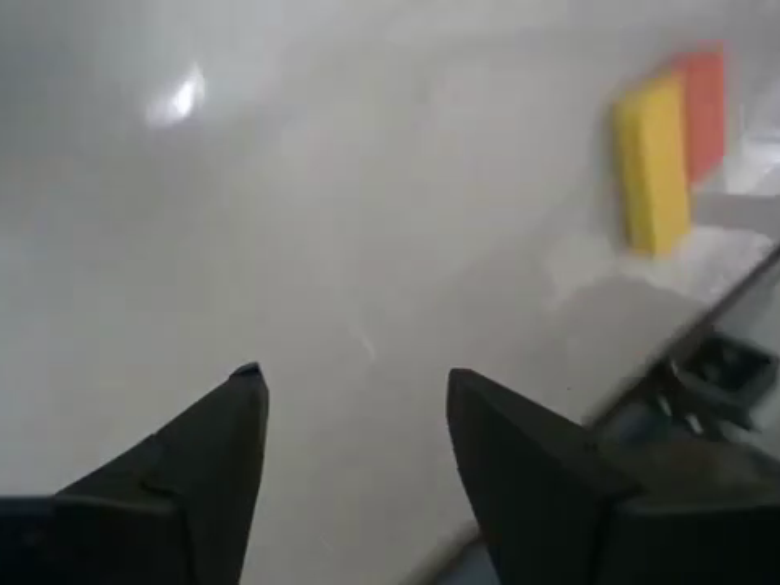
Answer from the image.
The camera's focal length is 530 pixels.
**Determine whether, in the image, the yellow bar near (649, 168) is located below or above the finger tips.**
above

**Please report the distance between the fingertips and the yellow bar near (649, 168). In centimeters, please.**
25.1 centimeters

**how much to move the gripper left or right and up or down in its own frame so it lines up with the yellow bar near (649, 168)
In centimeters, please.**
16.7 centimeters right, then 2.6 centimeters up

